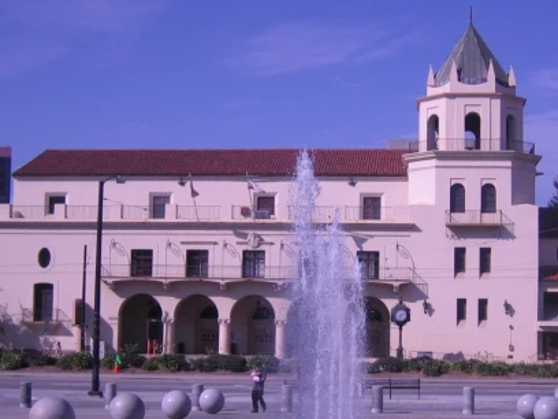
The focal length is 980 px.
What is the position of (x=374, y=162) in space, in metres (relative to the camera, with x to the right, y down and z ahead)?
(6.17, -3.05, 63.79)

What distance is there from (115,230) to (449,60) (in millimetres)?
23724

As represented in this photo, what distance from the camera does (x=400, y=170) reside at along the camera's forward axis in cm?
6267

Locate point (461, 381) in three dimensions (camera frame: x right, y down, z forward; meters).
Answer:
(8.71, 8.18, 46.11)

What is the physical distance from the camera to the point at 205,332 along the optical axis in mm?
64169

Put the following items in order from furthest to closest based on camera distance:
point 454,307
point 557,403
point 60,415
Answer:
point 454,307, point 557,403, point 60,415

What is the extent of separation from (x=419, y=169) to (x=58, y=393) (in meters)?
32.0

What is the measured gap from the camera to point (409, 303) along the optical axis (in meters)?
58.9

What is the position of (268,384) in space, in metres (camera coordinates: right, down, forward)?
(-0.43, 7.28, 40.73)

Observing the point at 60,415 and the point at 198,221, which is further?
the point at 198,221

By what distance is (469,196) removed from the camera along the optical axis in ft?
195

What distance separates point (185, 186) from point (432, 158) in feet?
52.3

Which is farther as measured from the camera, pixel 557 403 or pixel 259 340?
pixel 259 340

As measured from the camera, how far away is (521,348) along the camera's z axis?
57.4 meters

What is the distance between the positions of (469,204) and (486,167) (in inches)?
96.7

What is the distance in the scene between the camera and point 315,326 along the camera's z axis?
21.6 metres

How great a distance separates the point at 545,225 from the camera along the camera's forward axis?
6308cm

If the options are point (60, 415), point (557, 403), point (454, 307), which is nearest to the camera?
point (60, 415)

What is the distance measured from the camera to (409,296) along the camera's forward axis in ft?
194

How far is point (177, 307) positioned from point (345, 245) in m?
11.9

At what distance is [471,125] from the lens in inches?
2413

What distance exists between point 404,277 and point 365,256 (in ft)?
8.67
